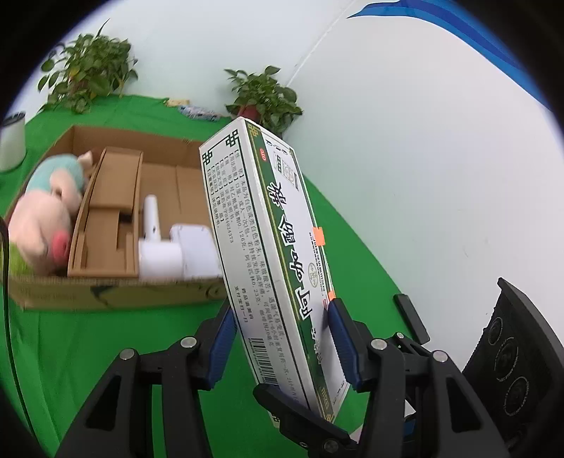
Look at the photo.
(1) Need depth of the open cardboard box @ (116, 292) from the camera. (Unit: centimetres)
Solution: 18.0 cm
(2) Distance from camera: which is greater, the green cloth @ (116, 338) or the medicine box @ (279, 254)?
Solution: the green cloth
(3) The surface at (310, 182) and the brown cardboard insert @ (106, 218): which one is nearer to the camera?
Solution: the brown cardboard insert @ (106, 218)
